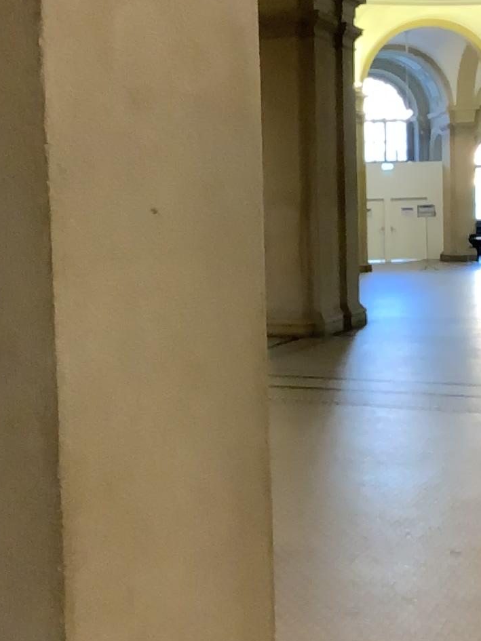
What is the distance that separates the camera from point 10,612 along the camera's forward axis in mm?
1422

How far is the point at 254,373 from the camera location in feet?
6.18

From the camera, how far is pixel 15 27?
4.38ft

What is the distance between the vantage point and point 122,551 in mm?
1535

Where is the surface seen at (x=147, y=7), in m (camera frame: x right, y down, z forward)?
(-0.13, -0.45, 1.56)

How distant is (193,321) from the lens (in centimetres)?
170

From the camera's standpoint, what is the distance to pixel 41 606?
1.41 meters

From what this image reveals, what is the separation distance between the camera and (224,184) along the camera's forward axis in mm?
1759

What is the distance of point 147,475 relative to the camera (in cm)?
159

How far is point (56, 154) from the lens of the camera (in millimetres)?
1353
